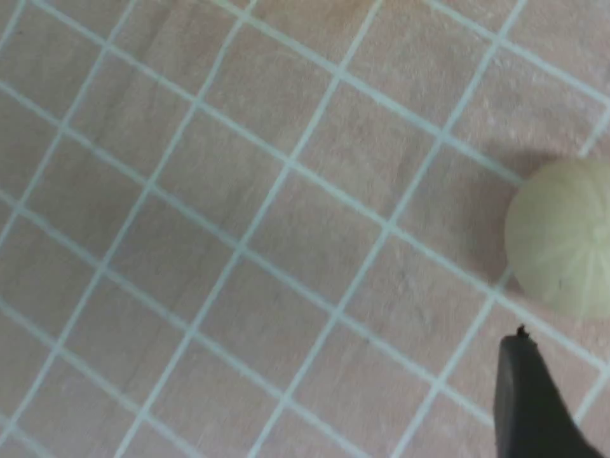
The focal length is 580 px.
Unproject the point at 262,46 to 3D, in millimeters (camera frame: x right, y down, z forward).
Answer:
(-18, -78, 251)

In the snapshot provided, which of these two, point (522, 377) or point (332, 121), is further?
point (332, 121)

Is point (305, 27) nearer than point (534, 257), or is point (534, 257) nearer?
point (534, 257)

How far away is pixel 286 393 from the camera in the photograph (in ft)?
0.782

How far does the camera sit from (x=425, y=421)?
0.732ft

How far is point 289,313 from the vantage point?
240 millimetres

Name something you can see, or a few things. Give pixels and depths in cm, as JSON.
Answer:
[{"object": "bun", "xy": [586, 236], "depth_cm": 17.4}]

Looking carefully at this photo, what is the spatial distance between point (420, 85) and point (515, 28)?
42 millimetres

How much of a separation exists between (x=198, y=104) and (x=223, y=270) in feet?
0.239

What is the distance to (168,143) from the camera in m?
0.259

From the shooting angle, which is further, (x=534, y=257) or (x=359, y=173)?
(x=359, y=173)

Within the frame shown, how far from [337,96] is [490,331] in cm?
11.4

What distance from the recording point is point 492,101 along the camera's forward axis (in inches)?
8.81

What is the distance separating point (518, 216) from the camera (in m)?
0.193

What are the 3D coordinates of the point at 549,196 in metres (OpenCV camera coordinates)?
(0.080, -0.011, 0.184)

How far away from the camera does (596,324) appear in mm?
209

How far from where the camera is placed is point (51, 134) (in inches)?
10.81

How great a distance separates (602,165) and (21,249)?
9.65 inches
